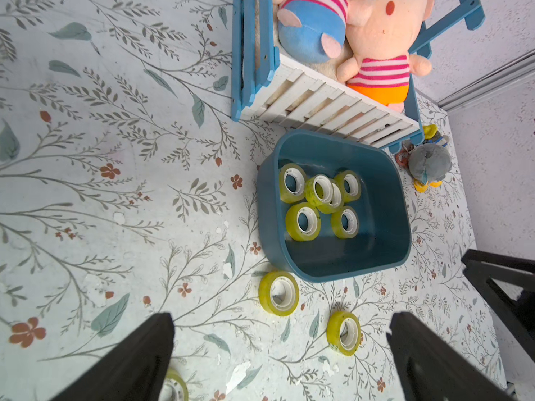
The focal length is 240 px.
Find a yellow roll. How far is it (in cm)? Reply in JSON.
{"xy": [280, 293], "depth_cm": 29.6}
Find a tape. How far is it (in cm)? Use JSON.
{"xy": [347, 231], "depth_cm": 37.1}
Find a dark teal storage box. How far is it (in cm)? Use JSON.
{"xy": [327, 258], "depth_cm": 35.7}
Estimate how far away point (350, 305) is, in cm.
36.8
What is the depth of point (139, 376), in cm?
7.2
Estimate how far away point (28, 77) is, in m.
0.208
